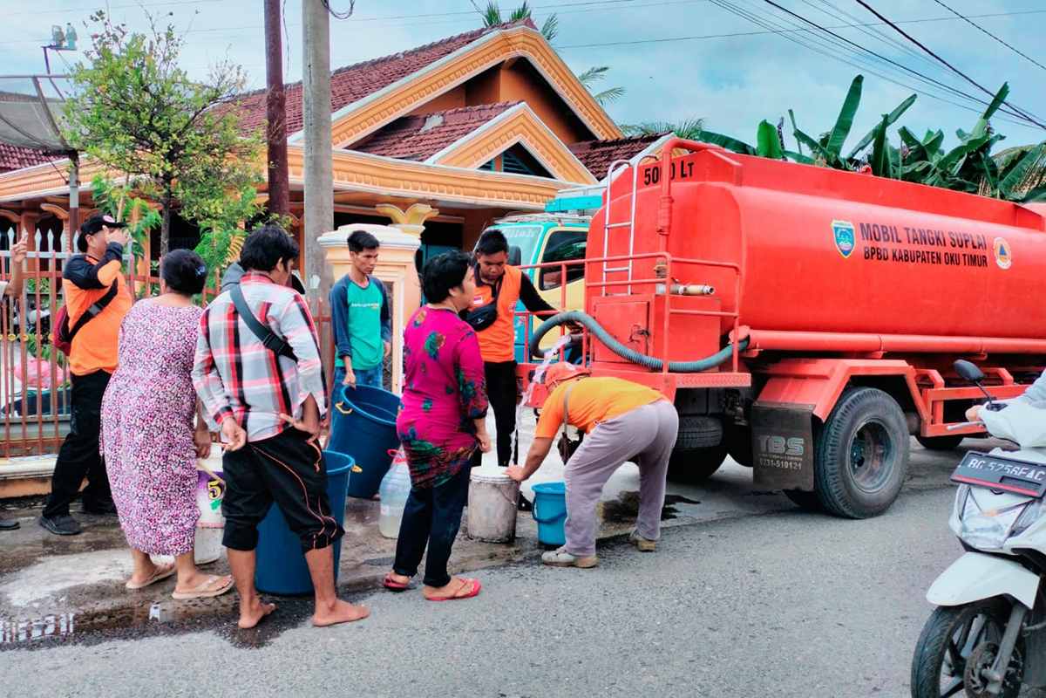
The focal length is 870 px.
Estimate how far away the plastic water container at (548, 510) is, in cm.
521.1
